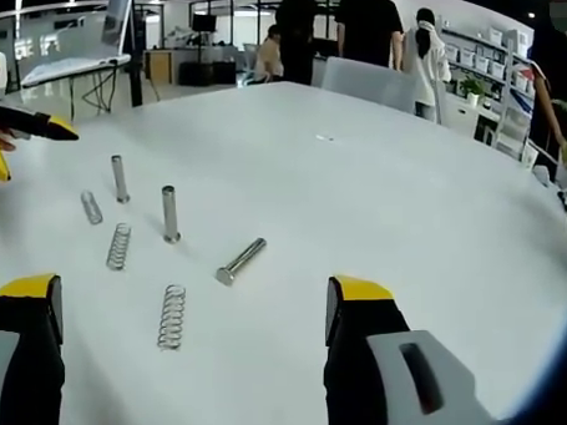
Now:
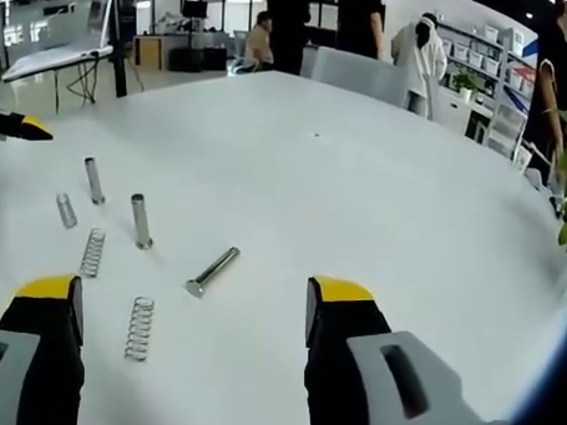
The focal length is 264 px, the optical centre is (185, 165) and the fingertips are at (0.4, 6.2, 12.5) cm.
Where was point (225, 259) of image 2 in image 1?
[253, 249]
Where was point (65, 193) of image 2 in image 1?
[89, 191]
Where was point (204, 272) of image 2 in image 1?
[234, 260]
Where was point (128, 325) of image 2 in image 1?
[161, 313]
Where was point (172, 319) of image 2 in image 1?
[203, 307]
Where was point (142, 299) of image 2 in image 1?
[174, 287]
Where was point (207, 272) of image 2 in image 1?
[237, 261]
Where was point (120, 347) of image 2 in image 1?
[152, 335]
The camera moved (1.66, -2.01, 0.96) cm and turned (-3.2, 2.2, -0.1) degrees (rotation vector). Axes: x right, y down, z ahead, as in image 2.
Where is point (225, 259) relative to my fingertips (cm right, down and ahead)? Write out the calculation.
Match in image 1: (253, 249)
Lens distortion: small
Without the rotation = (253, 249) rotated by (3.2, -2.2, 0.1) degrees = (241, 232)
Disparity in y = 232 - 259 = -27 px
Pixels from centre = 232 - 165 = 67 px
Depth = (focal length * move down - pixels from centre * move ahead) / disparity = (264 * (-2.01) - 67 * 0.96) / (-27) = (-530.64 - 64.32) / (-27) = -594.96 / (-27) = 22.0 cm
Right of the camera ≈ 3.5 cm
Down from the camera ≈ 8.3 cm
From the fingertips = (right, down, depth) - fingertips = (3.5, 8.3, 22.0) - (0.4, 6.2, 12.5) = (3.1, 2.1, 9.5) cm
If I closed now, would that point be between the fingertips? no
